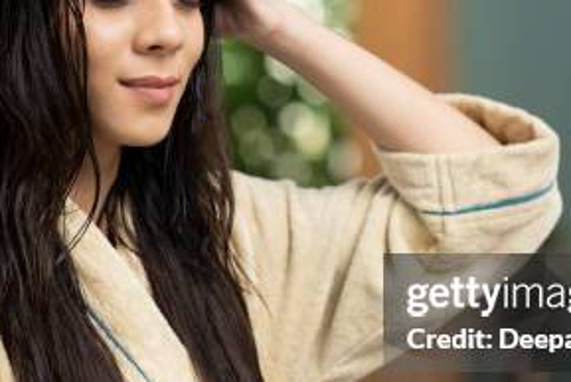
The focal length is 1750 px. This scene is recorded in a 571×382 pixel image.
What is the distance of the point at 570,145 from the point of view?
18.2 feet

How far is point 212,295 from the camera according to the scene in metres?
1.53

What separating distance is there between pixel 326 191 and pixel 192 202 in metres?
0.19

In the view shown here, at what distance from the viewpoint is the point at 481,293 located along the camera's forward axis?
1674mm

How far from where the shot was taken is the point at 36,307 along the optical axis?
1.37 meters

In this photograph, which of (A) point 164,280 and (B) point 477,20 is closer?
(A) point 164,280

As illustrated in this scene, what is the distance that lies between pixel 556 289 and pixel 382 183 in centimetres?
24

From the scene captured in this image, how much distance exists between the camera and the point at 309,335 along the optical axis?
65.4 inches

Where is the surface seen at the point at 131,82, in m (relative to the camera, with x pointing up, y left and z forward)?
(0.09, 0.12, 1.39)

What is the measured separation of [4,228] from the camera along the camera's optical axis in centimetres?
136

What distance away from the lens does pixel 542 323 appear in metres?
1.79

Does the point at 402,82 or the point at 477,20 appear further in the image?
the point at 477,20

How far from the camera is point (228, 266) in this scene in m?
1.58

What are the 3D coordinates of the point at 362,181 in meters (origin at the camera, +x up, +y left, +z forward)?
(0.01, -0.08, 1.72)

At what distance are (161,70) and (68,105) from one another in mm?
88

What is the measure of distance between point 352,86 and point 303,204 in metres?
0.14

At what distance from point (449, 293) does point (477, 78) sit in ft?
13.1

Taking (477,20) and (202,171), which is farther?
(477,20)

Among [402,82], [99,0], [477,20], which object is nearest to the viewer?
[99,0]

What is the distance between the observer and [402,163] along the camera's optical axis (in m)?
1.60

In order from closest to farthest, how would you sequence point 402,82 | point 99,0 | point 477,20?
point 99,0 < point 402,82 < point 477,20

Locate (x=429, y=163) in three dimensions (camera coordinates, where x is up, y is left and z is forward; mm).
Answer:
(25, -131, 1587)

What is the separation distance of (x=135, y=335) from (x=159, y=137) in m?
0.17
